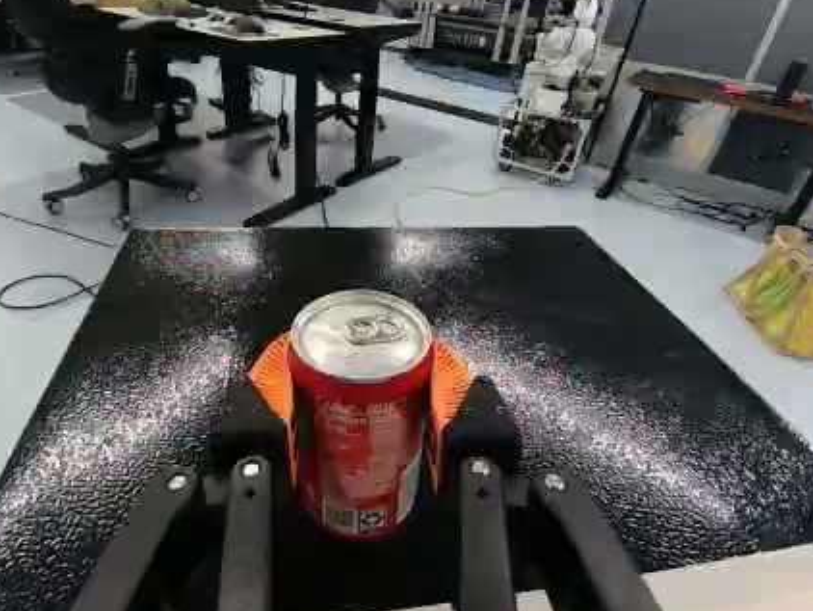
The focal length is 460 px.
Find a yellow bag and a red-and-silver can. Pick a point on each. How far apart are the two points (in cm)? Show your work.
Yellow bag: at (800, 292), depth ≈ 159.9 cm
Red-and-silver can: at (359, 342), depth ≈ 16.9 cm
Gap across the image ≈ 155.5 cm
Depth gap = 159.9 - 16.9 = 143.0 cm
Distance = √(gap across the image² + depth gap²) = √(155.5² + 143.0²) = 211.3 cm
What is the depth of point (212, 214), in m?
2.136
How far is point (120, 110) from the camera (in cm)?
178.9
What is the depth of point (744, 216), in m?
2.626
